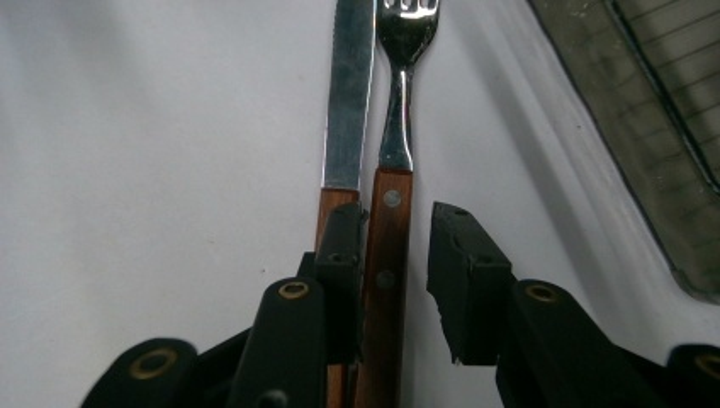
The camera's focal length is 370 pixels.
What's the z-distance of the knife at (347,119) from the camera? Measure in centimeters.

13.1 cm

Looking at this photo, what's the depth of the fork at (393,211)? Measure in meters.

0.105 m

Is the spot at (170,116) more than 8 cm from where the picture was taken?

Yep

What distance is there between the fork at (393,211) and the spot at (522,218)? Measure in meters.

0.055 m

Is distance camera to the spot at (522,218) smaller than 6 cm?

Nope

